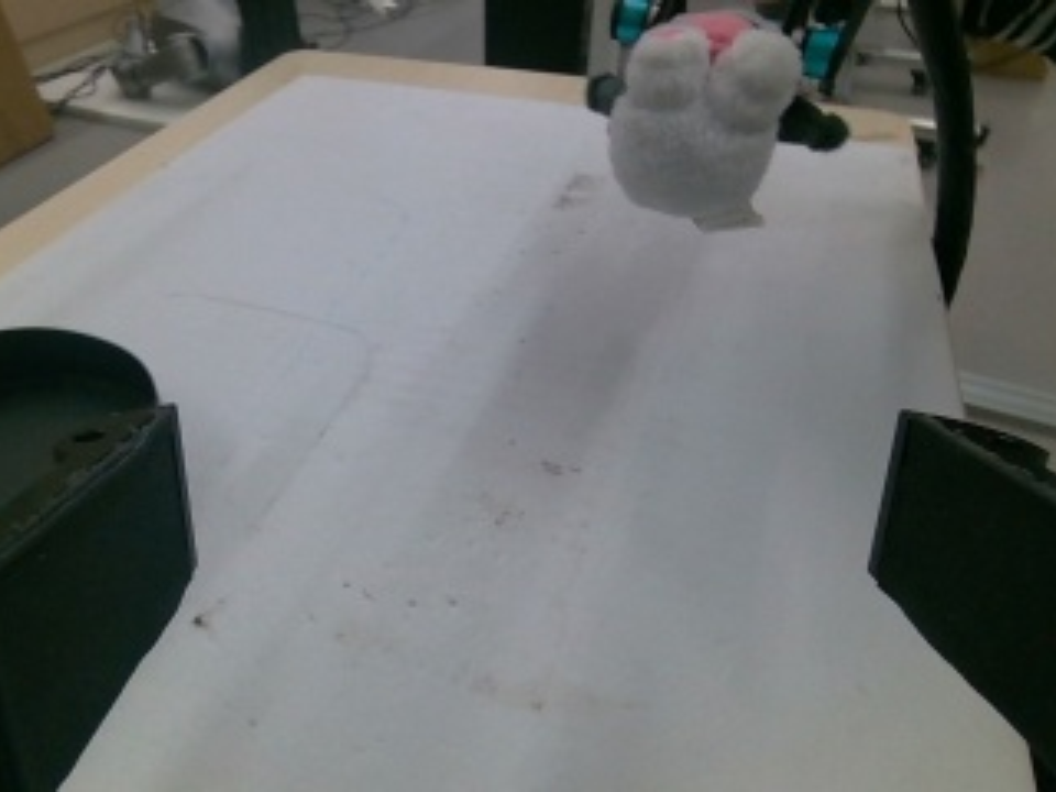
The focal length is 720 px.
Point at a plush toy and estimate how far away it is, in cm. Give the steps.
Location: (704, 107)
Endpoints: (637, 41), (761, 174)
Size in pixels = sqrt((761 - 637)**2 + (174 - 41)**2) = 182 px
True size ~ 5.1 cm
Distance from the camera = focal length * true size / size in pixels = 720 * 5.1 / 182 = 20.2 cm
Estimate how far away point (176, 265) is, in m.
0.419
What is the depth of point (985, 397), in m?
1.207
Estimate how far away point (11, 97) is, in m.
2.031
